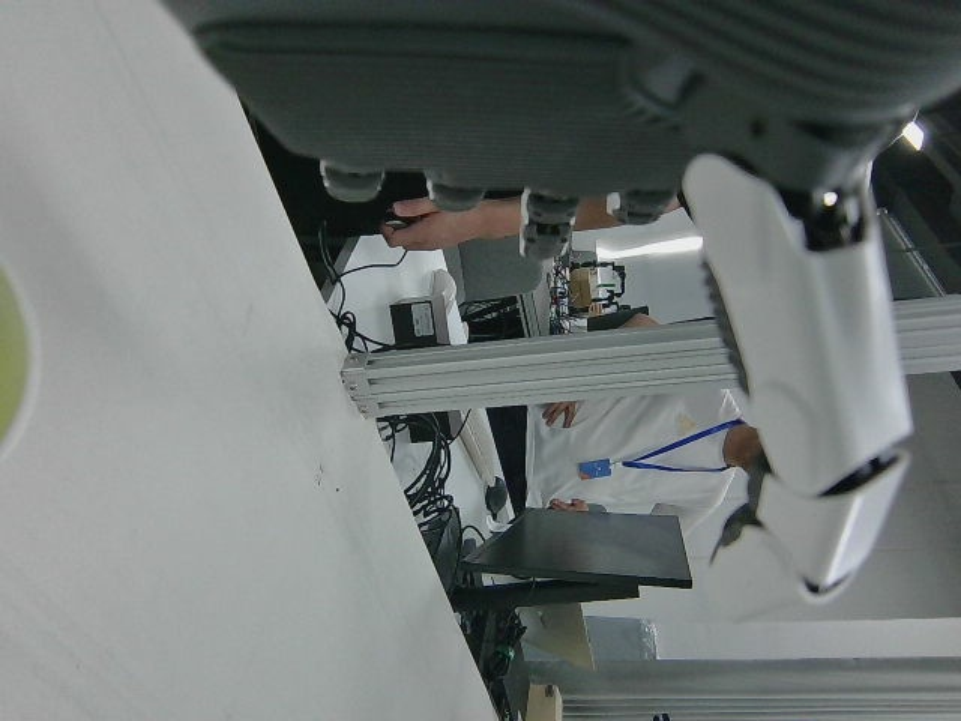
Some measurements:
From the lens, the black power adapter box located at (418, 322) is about 109 cm away.
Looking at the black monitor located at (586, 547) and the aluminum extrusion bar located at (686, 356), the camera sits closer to the aluminum extrusion bar.
